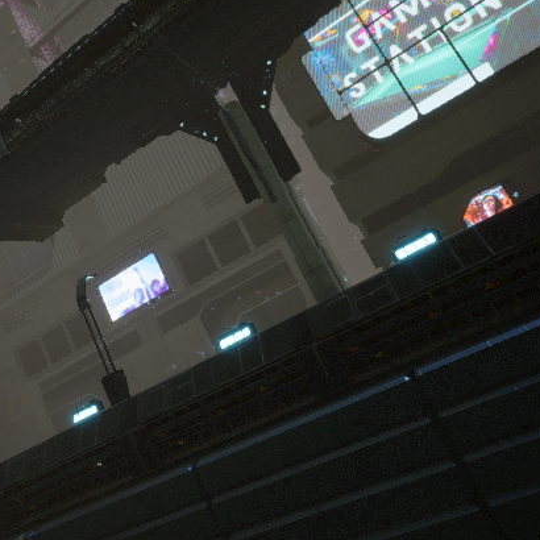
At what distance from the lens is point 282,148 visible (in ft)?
45.9

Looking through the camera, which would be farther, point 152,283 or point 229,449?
point 152,283

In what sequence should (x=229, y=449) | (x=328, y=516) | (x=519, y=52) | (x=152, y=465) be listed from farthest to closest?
1. (x=519, y=52)
2. (x=152, y=465)
3. (x=229, y=449)
4. (x=328, y=516)

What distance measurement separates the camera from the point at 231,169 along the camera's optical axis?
1457cm

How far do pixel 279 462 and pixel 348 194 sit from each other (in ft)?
43.4

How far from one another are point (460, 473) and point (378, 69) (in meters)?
16.8

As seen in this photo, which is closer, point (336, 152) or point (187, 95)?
point (187, 95)

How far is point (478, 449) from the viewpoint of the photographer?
30.4 feet

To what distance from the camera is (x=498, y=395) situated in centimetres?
898

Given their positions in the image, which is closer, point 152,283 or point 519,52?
point 519,52

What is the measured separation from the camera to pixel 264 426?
36.0ft

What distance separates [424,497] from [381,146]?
568 inches

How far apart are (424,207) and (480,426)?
12.1 metres

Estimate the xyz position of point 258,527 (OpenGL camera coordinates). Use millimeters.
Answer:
(-297, -6176, -10771)

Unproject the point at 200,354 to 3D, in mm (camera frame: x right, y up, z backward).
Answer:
(-4537, -5399, -27767)

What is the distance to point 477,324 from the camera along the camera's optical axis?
9.50m

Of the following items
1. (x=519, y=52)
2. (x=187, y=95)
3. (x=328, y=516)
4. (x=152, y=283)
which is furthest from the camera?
(x=152, y=283)

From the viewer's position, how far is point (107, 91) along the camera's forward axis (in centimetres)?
1309

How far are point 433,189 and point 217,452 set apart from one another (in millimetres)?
15539

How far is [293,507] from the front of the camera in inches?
409

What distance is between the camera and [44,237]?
19808 millimetres

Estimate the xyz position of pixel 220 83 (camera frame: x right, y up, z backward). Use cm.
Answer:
(-193, 728, -1576)

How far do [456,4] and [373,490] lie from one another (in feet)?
63.8
